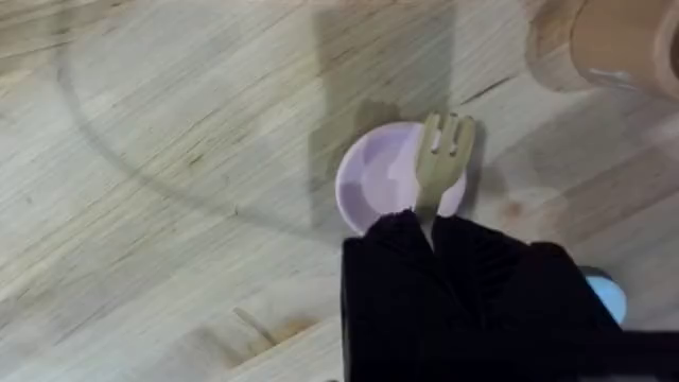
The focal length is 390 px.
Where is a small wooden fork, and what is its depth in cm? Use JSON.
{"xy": [444, 153], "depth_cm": 19.2}
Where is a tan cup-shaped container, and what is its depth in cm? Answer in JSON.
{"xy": [623, 40], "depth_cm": 18.1}
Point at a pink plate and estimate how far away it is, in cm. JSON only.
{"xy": [376, 181], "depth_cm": 23.8}
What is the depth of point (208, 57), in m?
0.205
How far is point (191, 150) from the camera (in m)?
0.224
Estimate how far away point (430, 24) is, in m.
0.207
